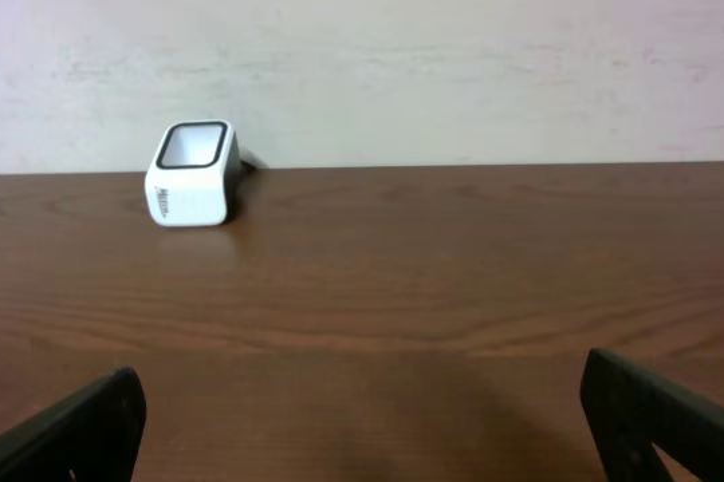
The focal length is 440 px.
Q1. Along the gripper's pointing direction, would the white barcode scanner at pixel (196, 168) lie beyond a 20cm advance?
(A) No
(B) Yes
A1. (B) Yes

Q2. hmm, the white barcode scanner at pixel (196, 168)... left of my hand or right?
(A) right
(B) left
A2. (B) left

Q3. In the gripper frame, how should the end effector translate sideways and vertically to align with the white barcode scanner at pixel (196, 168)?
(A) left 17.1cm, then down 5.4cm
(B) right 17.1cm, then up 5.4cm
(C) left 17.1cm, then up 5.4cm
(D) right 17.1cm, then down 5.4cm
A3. (A) left 17.1cm, then down 5.4cm

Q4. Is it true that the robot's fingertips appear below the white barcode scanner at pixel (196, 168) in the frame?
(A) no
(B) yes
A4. (B) yes

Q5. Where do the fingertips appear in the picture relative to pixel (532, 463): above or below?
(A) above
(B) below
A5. (A) above

